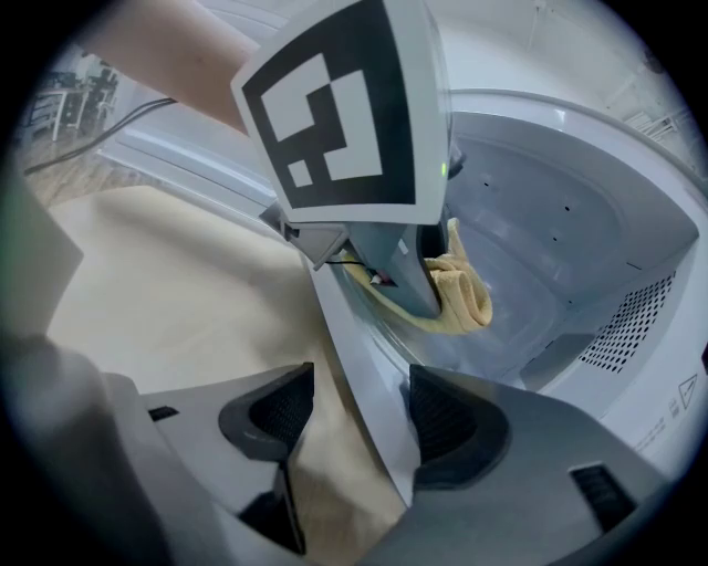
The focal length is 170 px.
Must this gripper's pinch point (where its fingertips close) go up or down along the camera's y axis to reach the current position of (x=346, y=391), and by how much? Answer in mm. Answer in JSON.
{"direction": "down", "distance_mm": 36}

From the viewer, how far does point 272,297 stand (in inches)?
5.84

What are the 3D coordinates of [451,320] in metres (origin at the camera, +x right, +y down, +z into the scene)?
(0.087, 0.034, 0.139)

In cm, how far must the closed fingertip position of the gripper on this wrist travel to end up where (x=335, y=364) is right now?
3.6

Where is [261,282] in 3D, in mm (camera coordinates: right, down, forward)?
(-94, 0, 153)

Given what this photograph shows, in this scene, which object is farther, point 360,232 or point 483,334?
point 483,334

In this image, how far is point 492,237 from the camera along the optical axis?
0.842 feet

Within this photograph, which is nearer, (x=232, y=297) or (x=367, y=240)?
(x=367, y=240)

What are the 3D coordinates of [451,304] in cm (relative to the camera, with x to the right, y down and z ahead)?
(8.2, 1.9, 13.2)

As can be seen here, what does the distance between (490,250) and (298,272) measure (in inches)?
13.43

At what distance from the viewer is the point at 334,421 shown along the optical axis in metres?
0.096

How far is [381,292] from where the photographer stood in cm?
13.2

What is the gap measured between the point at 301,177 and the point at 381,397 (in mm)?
114

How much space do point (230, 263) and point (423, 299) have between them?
0.181 meters

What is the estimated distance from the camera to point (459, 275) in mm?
122

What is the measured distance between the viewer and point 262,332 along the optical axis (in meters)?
0.118

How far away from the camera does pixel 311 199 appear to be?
0.242 feet

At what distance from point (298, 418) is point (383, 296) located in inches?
4.04

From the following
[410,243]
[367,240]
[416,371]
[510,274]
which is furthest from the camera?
[510,274]

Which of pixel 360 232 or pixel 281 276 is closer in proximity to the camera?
pixel 360 232

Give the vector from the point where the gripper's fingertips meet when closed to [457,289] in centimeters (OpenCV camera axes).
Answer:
(8.9, -4.8, 1.7)

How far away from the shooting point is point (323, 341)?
148 mm

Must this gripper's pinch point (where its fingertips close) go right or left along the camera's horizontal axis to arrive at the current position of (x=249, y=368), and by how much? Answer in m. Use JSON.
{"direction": "left", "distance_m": 0.064}

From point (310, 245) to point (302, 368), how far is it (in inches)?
2.77

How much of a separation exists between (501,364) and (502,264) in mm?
176

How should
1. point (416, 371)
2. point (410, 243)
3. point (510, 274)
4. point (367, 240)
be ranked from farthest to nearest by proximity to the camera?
point (510, 274)
point (410, 243)
point (367, 240)
point (416, 371)

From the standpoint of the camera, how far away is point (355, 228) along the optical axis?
0.258ft
